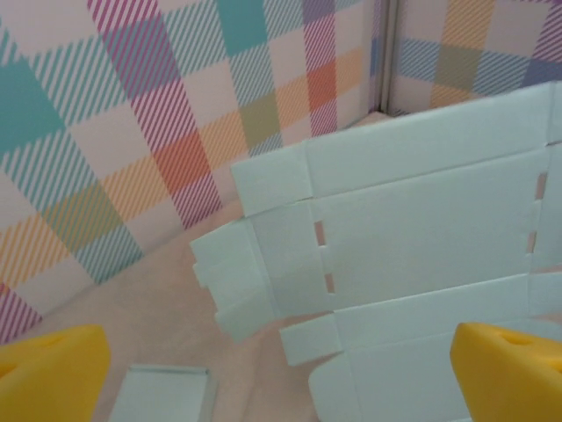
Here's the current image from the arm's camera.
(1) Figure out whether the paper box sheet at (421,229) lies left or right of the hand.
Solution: right
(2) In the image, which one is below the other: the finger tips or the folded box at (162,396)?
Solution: the folded box at (162,396)
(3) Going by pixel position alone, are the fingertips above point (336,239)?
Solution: no
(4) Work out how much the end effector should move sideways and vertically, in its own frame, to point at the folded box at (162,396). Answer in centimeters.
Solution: 12.9 left and 28.7 down
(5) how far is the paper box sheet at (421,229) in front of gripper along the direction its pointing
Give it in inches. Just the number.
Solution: 5.0
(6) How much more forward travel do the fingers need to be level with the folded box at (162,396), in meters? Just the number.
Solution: 0.190
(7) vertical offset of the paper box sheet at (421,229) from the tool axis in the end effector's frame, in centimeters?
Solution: 3.5 down
